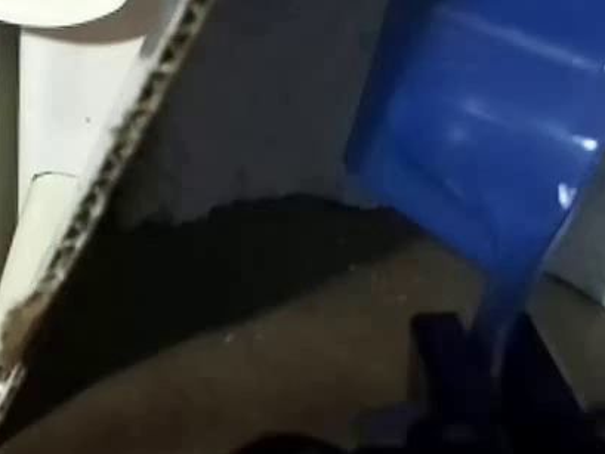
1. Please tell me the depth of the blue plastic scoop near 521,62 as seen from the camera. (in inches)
6.3 in
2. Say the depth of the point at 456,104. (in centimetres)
16.5 cm
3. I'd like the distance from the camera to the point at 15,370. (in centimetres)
18.0 cm
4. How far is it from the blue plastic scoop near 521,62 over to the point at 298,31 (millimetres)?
116 mm
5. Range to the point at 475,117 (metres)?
0.164 m
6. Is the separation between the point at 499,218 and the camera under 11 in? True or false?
true
